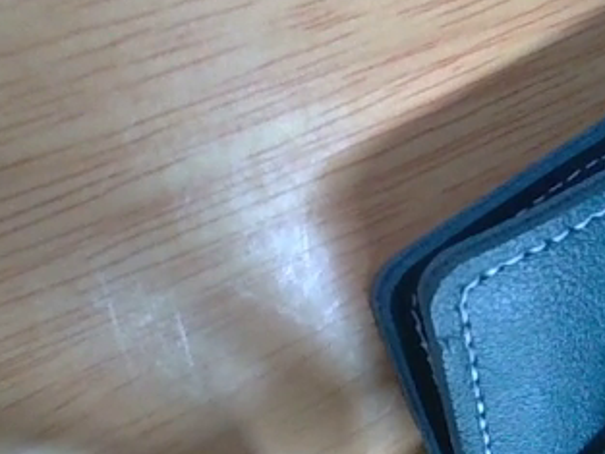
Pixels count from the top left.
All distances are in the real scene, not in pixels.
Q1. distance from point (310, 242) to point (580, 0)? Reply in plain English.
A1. The 3D distance between point (310, 242) and point (580, 0) comes to 42 mm.

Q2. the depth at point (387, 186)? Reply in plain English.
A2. Seen from the camera, point (387, 186) lies at a depth of 84 mm.

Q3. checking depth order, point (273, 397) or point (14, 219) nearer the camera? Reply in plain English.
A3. In the depth comparison of point (273, 397) and point (14, 219), the closer one is point (14, 219).

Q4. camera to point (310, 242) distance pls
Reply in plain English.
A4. The distance from the camera to point (310, 242) comes out to 81 mm.

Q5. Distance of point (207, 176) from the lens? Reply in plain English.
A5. The distance from the camera to point (207, 176) is 73 mm.

